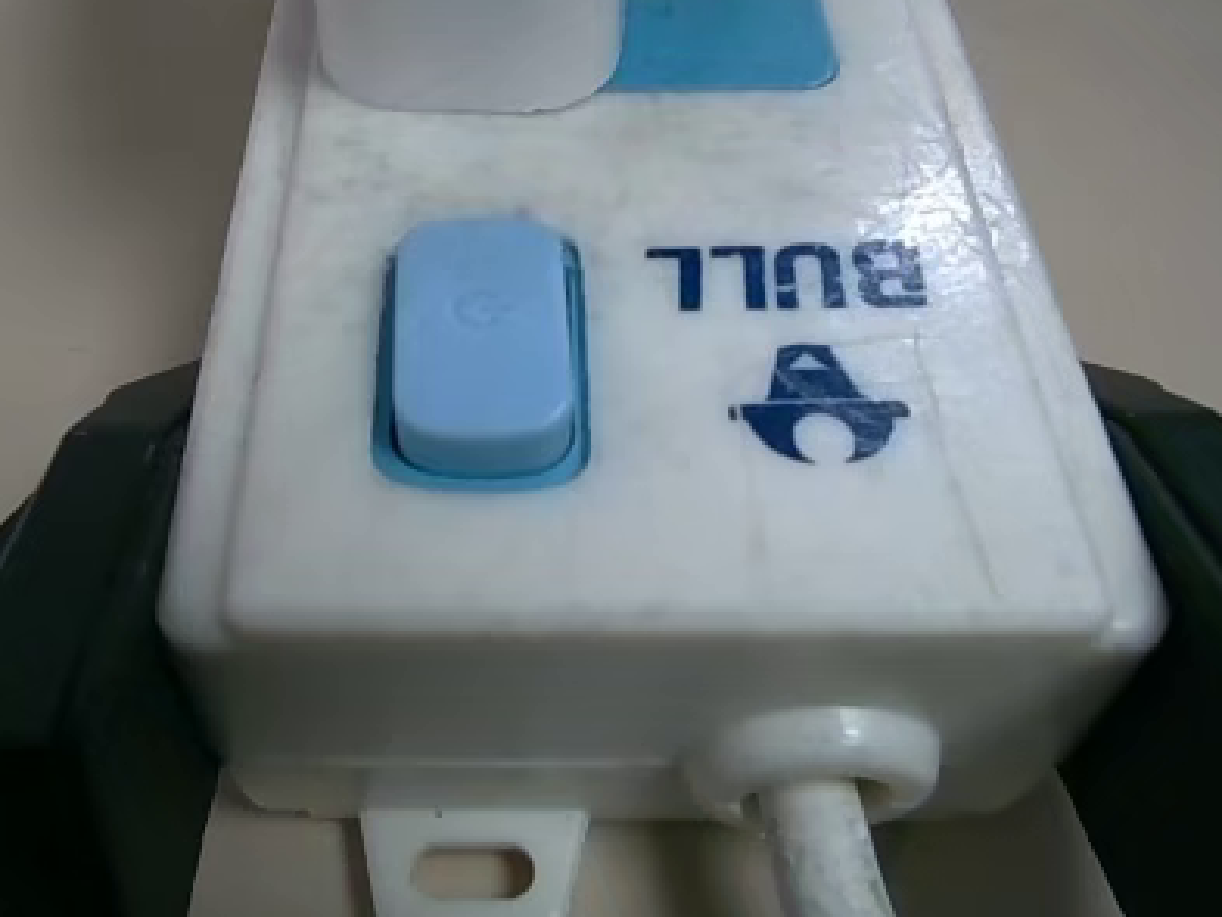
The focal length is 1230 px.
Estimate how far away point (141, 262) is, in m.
0.128
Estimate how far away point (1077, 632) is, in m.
0.067
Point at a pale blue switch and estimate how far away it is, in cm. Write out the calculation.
Position in the image: (480, 365)
Opposite edges: (393, 348), (573, 348)
Size in pixels = 573 - 393 = 180 px
Real size ≈ 1.1 cm
Depth = focal length · real size / size in pixels = 1230 · 1.1 / 180 = 7.5 cm
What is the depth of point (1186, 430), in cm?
7.7
